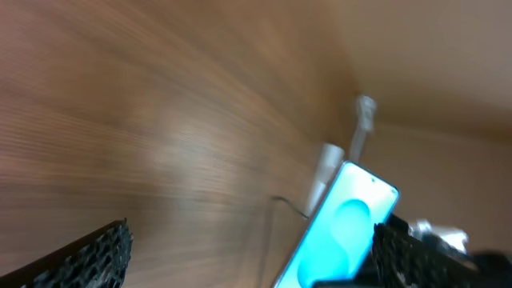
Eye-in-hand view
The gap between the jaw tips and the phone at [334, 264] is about 17.7 centimeters.
